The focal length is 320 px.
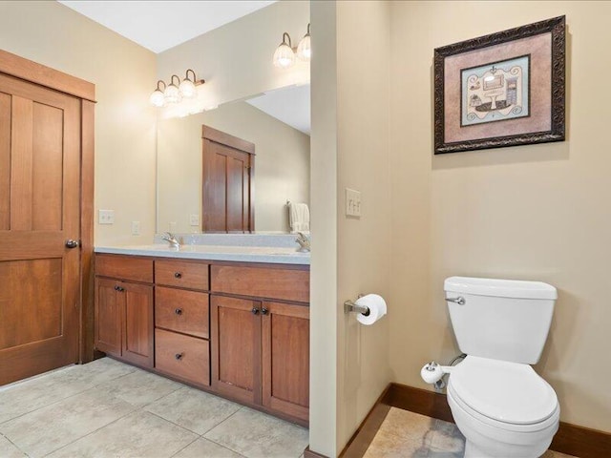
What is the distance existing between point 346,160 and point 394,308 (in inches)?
36.6

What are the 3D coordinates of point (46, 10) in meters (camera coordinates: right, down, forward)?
(-1.66, -1.39, 2.08)

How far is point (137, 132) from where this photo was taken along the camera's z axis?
2.65 metres

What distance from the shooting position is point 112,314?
7.34 feet

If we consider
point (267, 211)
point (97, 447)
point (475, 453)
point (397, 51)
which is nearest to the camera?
point (475, 453)

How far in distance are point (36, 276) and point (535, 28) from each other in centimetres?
304

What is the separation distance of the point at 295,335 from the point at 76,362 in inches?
71.0

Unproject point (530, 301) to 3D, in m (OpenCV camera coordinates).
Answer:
(0.93, 0.30, 1.34)

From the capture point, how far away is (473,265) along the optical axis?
1581 millimetres

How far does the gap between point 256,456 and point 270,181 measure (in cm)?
154

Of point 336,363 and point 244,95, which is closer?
point 336,363

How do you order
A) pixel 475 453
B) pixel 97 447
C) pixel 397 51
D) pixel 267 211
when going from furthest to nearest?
pixel 267 211, pixel 397 51, pixel 97 447, pixel 475 453

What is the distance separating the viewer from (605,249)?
1.33m

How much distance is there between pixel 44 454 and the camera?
136cm

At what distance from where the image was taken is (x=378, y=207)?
63.1 inches

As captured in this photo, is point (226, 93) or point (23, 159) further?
point (226, 93)

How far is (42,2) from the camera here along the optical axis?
6.75ft

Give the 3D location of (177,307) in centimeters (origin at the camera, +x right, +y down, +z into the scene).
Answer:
(-74, 46, 188)

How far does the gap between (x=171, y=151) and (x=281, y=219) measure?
4.13 feet

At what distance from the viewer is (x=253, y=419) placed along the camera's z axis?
163 cm

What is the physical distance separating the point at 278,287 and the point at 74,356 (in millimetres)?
1765

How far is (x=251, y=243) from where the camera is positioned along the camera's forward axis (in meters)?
2.28

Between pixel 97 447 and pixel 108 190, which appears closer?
pixel 97 447
